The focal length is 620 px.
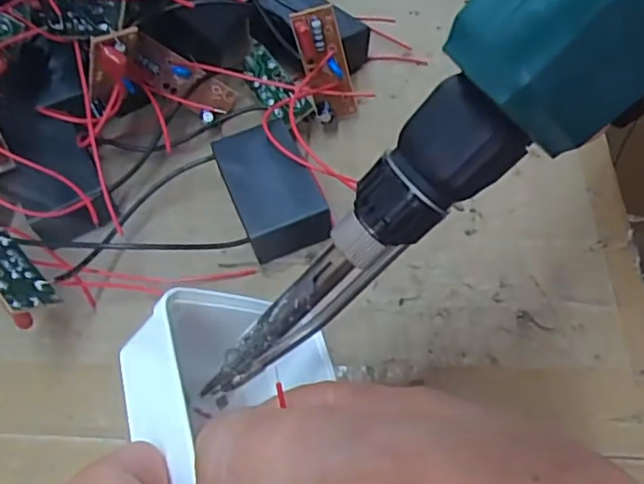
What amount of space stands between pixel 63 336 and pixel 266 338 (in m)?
0.092

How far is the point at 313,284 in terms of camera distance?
0.148m

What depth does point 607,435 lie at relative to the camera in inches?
7.00

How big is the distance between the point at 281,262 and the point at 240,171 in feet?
0.118

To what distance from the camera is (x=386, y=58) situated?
0.897ft

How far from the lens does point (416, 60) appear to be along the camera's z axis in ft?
0.889

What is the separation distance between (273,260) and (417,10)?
0.148m

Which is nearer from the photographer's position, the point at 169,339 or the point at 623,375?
the point at 169,339

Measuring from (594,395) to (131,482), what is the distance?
0.135 meters

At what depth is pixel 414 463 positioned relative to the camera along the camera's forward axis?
0.096 metres

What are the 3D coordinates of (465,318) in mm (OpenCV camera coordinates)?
(47, 25, 202)

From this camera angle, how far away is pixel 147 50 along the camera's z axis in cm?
24.2

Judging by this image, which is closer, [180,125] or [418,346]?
[418,346]

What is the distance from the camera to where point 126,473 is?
11.9 cm

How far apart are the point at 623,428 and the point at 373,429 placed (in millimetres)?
111

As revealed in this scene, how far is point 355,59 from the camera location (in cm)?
26.5

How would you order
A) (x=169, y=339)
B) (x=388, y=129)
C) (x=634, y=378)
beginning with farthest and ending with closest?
(x=388, y=129) → (x=634, y=378) → (x=169, y=339)

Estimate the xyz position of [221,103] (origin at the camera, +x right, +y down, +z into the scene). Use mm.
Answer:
(-41, -57, 255)

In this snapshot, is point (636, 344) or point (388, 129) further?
point (388, 129)

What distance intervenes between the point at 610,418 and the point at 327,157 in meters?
0.134

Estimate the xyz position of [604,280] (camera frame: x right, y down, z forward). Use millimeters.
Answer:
(93, 13, 205)

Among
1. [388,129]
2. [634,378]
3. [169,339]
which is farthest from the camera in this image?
[388,129]

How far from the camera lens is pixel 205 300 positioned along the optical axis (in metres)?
0.158
